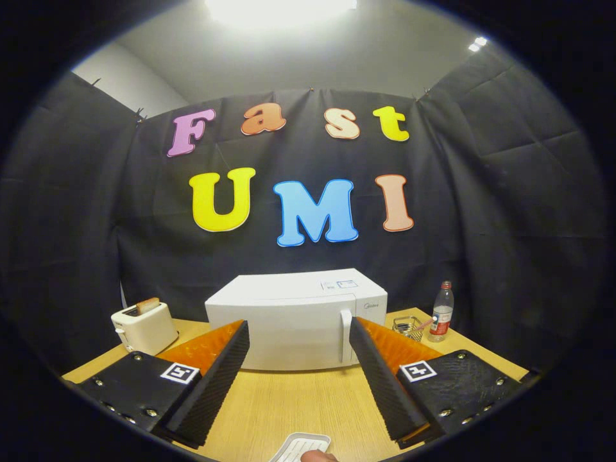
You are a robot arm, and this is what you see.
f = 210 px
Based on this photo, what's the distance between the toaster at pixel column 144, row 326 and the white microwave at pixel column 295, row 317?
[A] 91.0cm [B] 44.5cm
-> B
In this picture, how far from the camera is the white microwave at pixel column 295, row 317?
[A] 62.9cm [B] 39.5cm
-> B
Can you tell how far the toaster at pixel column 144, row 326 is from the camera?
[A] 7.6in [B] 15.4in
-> B
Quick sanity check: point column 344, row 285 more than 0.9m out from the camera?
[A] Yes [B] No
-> B
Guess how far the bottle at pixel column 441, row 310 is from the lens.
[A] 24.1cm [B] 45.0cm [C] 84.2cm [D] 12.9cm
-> B
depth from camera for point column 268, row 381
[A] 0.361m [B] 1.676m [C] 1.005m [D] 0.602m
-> A
